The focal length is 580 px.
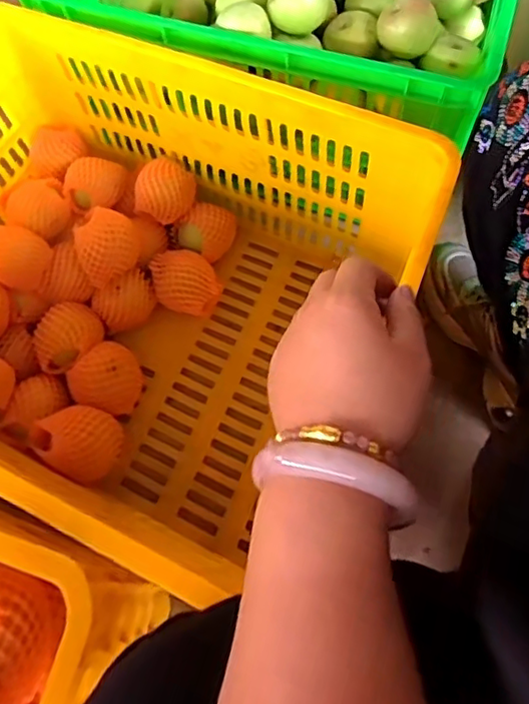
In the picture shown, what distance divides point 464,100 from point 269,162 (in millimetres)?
242

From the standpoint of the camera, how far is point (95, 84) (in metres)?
0.682

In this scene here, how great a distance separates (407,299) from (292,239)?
1.691 ft

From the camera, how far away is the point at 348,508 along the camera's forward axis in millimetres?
272

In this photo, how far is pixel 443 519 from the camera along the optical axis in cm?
73.9

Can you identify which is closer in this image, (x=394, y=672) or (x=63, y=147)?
(x=394, y=672)

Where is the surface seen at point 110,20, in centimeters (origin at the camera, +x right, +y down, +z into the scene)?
(-18.4, -38.9, 60.8)

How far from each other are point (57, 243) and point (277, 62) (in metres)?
0.383

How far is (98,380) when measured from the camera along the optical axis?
732 millimetres

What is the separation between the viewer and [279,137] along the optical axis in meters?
0.634

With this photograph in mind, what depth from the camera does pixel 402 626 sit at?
262 mm

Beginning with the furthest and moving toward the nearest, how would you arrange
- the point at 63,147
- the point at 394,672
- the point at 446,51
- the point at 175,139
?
the point at 63,147 → the point at 175,139 → the point at 446,51 → the point at 394,672

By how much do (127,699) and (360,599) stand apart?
0.471ft

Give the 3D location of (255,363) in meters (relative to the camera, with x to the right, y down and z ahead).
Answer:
(-0.010, 0.000, 0.799)

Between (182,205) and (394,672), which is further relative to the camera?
(182,205)

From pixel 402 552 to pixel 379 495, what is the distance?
0.491 meters

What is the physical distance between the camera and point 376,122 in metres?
0.539

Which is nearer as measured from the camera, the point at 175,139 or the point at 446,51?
the point at 446,51

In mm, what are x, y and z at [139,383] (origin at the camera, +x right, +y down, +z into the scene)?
(-155, 24, 774)

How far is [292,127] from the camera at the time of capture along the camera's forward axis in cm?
59.9

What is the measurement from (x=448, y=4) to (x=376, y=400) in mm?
572

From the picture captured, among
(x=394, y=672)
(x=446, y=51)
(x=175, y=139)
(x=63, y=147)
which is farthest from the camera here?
(x=63, y=147)

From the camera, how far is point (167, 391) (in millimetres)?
796
